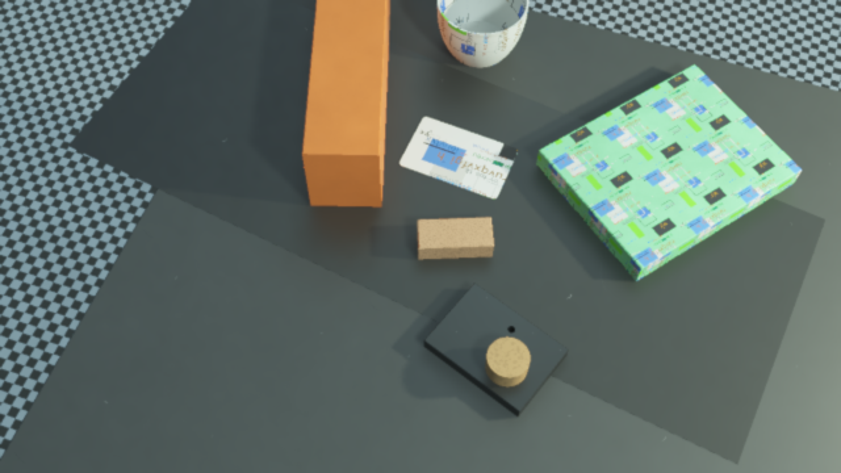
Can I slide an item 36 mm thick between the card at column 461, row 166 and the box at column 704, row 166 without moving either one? No.
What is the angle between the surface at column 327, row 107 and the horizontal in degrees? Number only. 0
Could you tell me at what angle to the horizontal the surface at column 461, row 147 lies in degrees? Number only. 0
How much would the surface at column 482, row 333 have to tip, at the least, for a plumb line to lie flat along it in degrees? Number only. 90
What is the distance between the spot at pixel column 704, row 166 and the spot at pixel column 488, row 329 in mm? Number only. 227
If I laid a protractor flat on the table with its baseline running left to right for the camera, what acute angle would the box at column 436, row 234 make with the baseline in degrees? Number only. 3
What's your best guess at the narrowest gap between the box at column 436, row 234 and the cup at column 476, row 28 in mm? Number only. 154
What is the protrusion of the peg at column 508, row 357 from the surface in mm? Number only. 18
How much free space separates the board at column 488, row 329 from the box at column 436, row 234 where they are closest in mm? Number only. 28
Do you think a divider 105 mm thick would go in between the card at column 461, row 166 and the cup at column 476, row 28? No.
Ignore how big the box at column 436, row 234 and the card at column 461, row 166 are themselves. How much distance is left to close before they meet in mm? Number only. 28
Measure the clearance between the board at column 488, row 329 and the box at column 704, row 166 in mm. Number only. 85
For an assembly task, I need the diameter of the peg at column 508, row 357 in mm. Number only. 31
